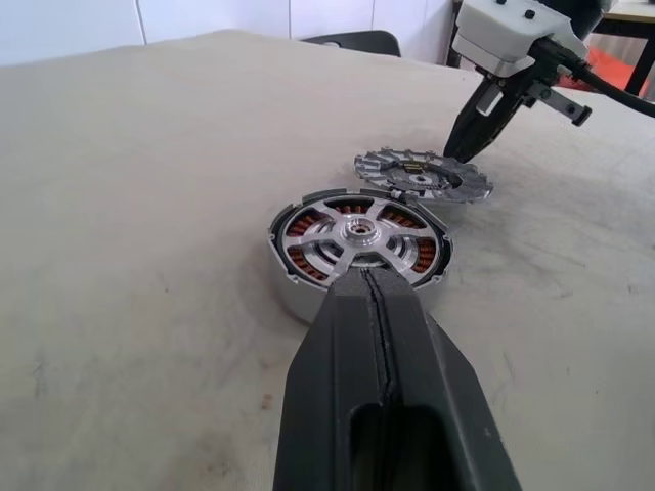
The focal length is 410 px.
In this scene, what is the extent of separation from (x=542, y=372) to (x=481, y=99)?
18.4 centimetres

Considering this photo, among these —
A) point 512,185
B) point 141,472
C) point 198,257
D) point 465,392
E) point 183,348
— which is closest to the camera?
point 465,392

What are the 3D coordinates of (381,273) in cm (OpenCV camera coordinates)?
(1.2, 0.5, 8.6)

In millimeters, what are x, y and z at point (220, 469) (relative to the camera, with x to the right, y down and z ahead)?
(-36, 76, 139)

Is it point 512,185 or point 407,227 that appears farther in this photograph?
point 512,185

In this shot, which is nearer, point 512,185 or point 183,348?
point 183,348

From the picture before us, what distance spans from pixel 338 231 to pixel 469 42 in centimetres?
13.7

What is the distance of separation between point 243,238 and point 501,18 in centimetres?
19.1

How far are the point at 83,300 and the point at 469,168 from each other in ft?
0.85

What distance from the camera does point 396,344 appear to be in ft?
0.21

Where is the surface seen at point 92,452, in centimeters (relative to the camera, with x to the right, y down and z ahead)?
(-8.2, 7.2, 14.2)

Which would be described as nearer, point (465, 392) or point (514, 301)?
point (465, 392)

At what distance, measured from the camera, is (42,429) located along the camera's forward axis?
14.8 cm

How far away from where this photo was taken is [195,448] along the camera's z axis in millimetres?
144

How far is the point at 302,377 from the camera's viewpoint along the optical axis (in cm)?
6.4

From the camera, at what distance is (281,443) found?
5.8 cm

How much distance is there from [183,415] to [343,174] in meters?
0.22

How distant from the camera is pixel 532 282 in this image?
0.748ft

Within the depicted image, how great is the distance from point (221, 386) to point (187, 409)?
0.051 ft

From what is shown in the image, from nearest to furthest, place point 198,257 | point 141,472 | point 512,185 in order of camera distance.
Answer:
point 141,472 < point 198,257 < point 512,185

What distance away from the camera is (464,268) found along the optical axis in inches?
9.33

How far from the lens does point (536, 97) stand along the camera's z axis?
10.28 inches

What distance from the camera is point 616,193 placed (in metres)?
0.33
